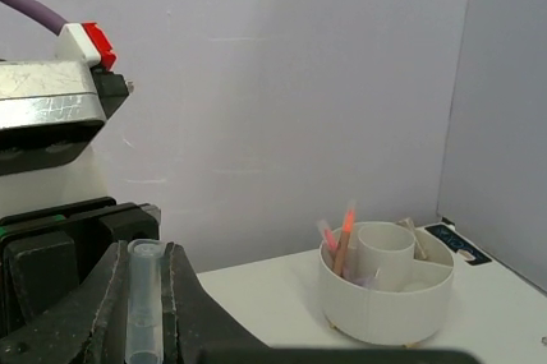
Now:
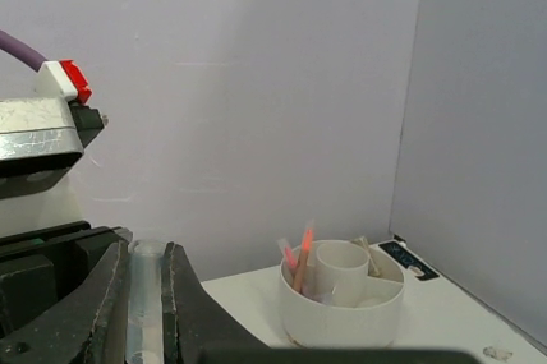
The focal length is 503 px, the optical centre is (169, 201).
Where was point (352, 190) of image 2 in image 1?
[396, 170]
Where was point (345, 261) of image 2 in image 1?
[389, 243]
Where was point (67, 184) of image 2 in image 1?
[90, 158]
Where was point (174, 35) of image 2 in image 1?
[208, 9]
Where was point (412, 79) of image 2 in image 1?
[463, 50]
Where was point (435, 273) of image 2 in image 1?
[487, 258]
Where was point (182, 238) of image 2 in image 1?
[216, 221]
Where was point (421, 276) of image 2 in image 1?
[471, 260]
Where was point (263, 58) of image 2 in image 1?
[302, 31]
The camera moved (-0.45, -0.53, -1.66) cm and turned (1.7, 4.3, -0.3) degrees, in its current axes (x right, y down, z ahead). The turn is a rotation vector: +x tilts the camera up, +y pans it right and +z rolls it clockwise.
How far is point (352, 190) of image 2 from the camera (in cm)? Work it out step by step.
Same point in image 1: (396, 170)
Lens distortion: small
With the camera's turn undone = (396, 170) rotated by (-1.7, -4.3, 0.3) degrees = (352, 187)
Disparity in y = 187 - 190 = -3 px, too small to triangulate
Depth ≈ 83.5 cm
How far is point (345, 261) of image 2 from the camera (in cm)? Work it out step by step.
Same point in image 1: (389, 243)
Lens distortion: small
With the camera's turn undone = (389, 243) rotated by (-1.7, -4.3, 0.3) degrees = (346, 258)
Disparity in y = 258 - 261 = -3 px, too small to triangulate
Depth ≈ 62.1 cm
